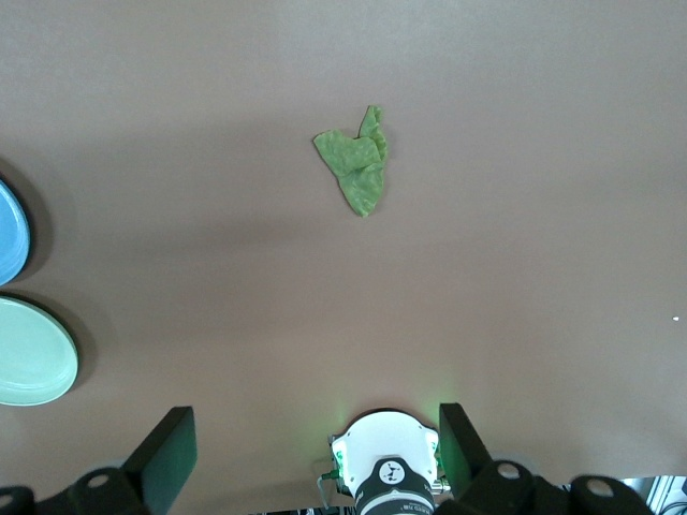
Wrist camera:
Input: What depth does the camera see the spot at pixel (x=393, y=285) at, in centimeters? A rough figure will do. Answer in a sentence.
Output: From the lens, the spot at pixel (x=393, y=285) is about 61 cm away.
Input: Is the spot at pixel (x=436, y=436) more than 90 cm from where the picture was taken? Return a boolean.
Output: False
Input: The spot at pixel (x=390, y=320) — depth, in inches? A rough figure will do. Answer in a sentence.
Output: In camera coordinates, the spot at pixel (x=390, y=320) has a depth of 25 in.
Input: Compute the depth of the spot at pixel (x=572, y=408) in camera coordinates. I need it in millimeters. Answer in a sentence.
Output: The estimated depth of the spot at pixel (x=572, y=408) from the camera is 729 mm.
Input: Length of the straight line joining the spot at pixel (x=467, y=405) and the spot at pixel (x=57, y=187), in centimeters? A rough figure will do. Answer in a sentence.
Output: The estimated distance from the spot at pixel (x=57, y=187) to the spot at pixel (x=467, y=405) is 70 cm.
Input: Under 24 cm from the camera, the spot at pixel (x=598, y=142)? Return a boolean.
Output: False
